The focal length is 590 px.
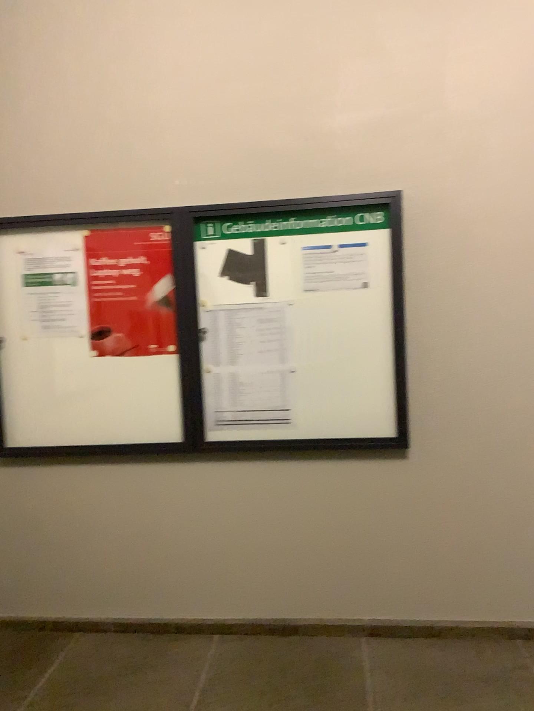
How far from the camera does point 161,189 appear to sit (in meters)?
2.69

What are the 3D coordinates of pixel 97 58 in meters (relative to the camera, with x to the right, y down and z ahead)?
(-0.76, -1.31, 2.67)

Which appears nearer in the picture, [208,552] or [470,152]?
[470,152]

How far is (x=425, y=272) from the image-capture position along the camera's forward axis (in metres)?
2.60

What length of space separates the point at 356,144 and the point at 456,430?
4.39 feet

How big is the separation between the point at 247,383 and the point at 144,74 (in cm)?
146

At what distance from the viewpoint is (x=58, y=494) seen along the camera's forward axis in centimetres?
283

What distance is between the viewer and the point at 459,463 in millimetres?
2637

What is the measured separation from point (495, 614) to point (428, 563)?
371mm

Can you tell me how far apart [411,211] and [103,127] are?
4.73 ft

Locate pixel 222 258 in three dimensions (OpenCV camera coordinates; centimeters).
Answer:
(-20, -41, 268)

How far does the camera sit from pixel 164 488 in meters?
2.79

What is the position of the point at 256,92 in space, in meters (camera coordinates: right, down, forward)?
(-0.04, -1.13, 2.61)

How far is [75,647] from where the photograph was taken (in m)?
2.68

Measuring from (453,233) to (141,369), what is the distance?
1.53m

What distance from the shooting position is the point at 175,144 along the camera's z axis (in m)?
2.66

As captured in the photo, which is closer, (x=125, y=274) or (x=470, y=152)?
(x=470, y=152)

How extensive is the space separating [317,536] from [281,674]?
1.93 feet

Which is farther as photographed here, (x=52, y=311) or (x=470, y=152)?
(x=52, y=311)

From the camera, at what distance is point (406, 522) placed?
8.80 feet

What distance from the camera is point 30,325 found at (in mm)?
2795
